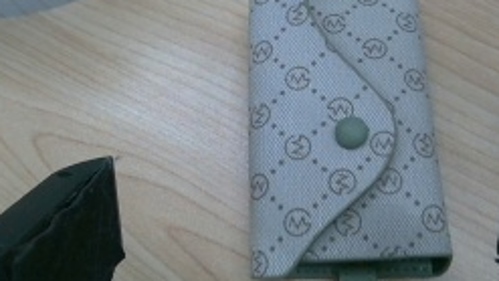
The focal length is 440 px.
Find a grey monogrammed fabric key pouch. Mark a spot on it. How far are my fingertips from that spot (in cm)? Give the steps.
Where the fingertips would meet: pixel (306, 172), depth: about 11.2 cm
Grey monogrammed fabric key pouch: pixel (348, 205), depth: about 13.5 cm
Forward = object depth - fingertip depth = 13.5 - 11.2 = 2.3 cm
Right of the fingertips: about 1.5 cm
Down from the fingertips: about 1.1 cm
Straight-line distance = sqrt(forward^2 + right^2 + down^2) = sqrt(2.3^2 + 1.5^2 + 1.1^2) = 3.0 cm
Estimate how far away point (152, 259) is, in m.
0.157
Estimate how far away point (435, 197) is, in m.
0.141
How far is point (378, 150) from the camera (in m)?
0.140
